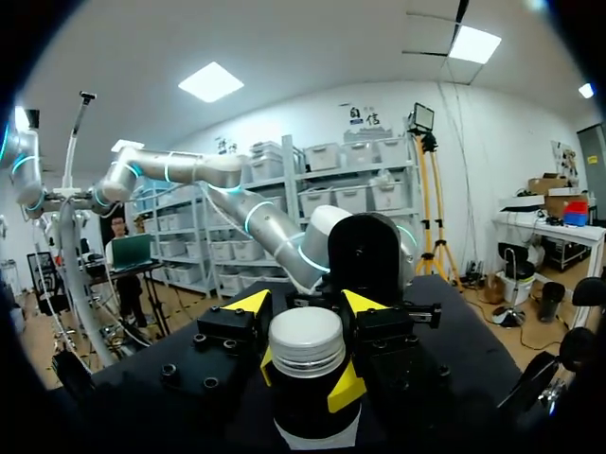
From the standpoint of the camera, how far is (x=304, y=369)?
7.6 cm

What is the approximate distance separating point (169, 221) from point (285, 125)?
214.9 centimetres

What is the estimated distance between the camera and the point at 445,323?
29.7cm

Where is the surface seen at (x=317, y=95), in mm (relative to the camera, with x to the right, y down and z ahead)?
(134, -1694, 2241)

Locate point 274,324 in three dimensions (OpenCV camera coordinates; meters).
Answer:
(-0.017, 0.052, 0.092)

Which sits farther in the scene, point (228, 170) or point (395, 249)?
point (228, 170)

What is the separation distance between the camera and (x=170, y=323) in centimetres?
149.2

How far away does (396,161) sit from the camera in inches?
63.86

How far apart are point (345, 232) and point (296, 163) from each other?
1.977 metres

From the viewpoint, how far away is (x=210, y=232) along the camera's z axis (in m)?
2.220

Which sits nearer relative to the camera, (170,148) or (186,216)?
(186,216)

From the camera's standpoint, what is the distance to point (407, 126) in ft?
4.804

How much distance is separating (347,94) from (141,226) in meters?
4.009

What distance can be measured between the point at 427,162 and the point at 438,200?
0.502 m

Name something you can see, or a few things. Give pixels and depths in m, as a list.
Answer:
- cap (305, 341): 0.080 m

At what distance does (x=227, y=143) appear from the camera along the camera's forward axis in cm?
270.0

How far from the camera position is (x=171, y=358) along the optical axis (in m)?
0.250

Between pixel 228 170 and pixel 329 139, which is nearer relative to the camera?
pixel 228 170
